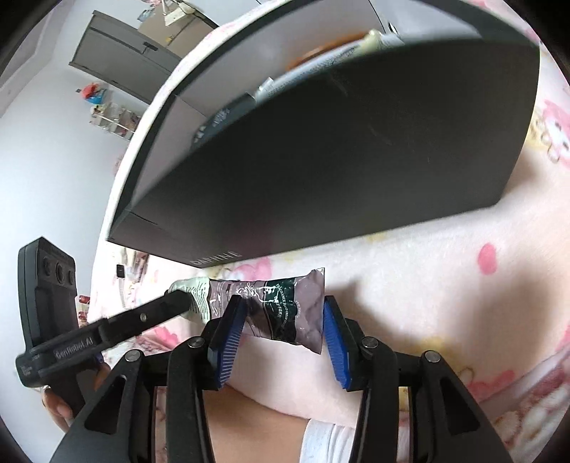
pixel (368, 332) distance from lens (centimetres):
10.1
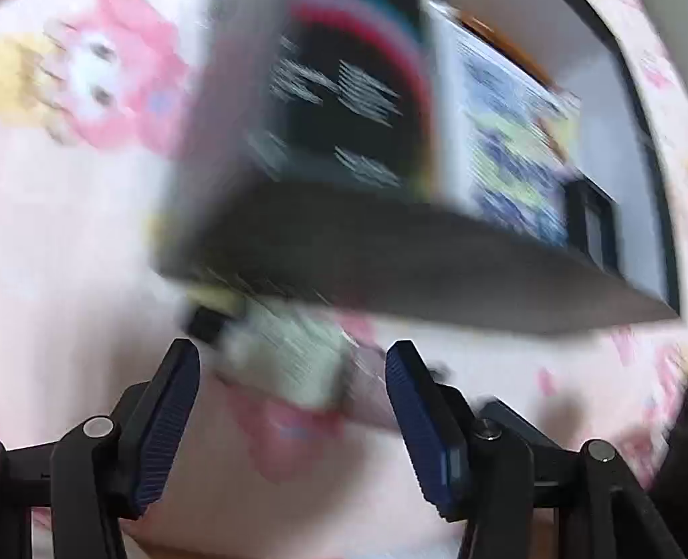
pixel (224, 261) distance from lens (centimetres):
13.0
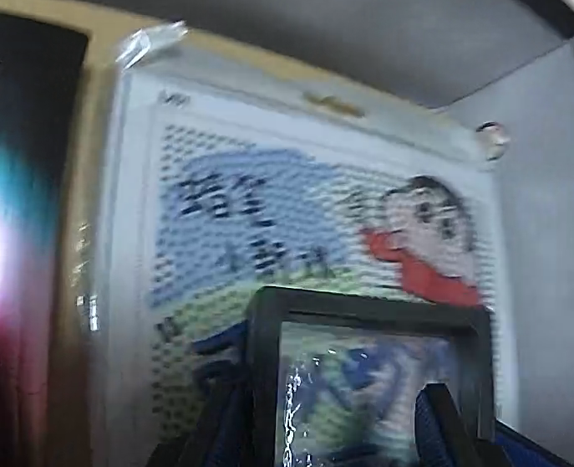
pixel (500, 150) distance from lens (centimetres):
18.5
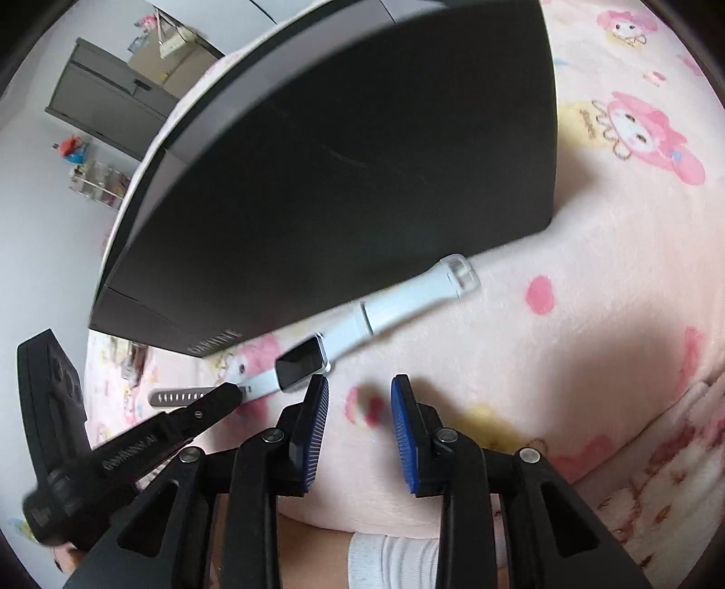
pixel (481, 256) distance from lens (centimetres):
12.4
